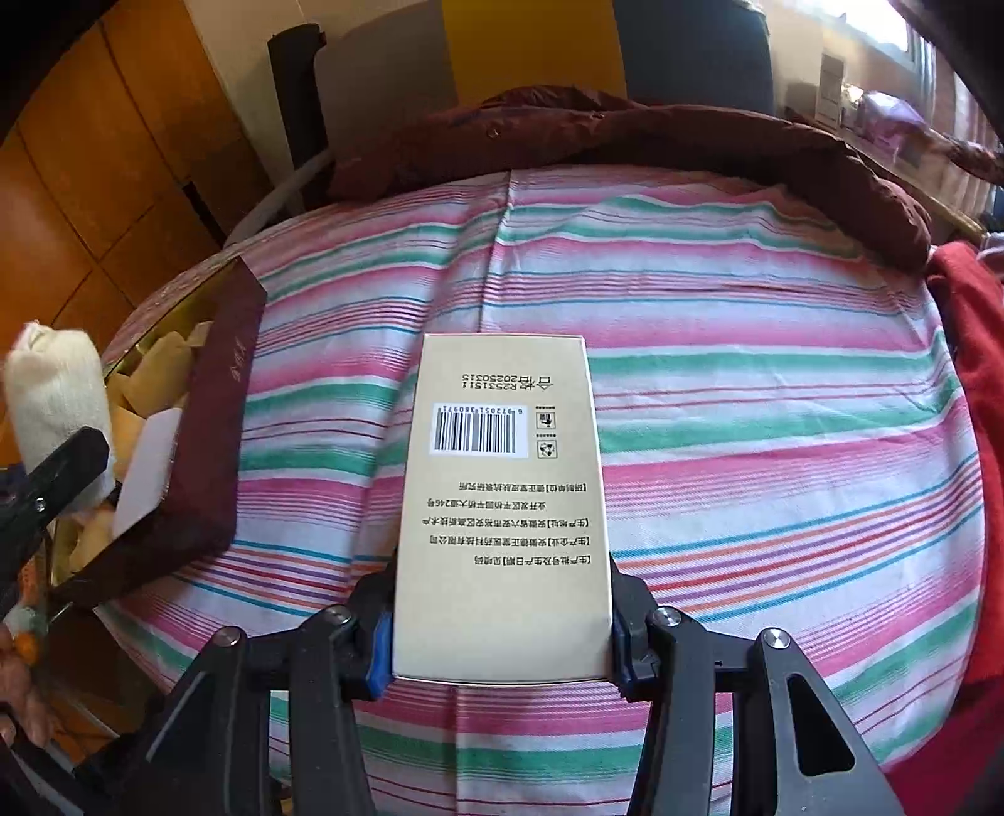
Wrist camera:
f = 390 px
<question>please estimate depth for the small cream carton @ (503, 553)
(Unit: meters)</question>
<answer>0.083 m.</answer>
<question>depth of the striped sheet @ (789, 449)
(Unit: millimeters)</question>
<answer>148 mm.</answer>
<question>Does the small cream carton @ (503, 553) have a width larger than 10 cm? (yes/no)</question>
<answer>No</answer>
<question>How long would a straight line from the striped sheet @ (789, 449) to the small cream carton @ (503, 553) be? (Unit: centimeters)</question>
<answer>Looks like 15.4 cm.</answer>
